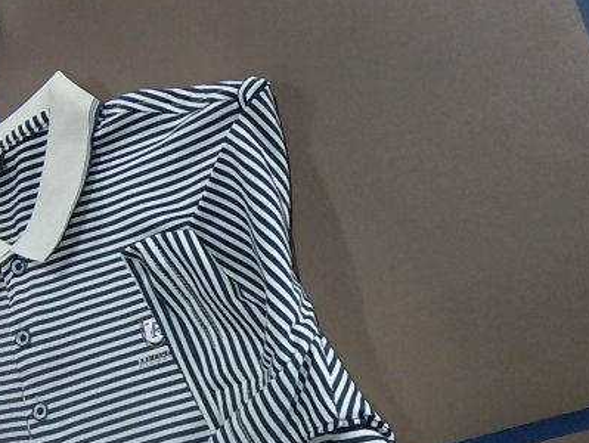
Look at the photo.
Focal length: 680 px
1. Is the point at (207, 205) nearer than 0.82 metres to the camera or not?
yes
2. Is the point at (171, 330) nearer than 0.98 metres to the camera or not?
yes
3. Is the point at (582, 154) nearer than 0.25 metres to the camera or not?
no
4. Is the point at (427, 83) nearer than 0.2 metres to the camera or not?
no
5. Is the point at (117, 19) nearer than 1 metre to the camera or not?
yes
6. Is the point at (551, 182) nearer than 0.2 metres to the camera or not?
no
